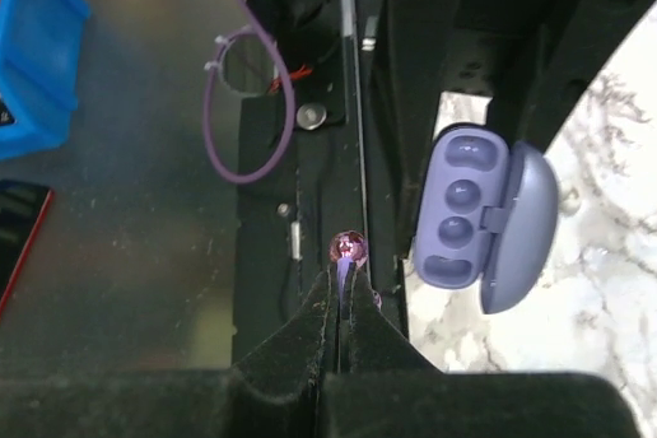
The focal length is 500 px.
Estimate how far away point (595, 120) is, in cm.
45.1
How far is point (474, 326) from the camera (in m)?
0.408
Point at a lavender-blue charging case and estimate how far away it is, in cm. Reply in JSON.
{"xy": [488, 209], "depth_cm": 18.2}
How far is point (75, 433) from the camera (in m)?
0.032
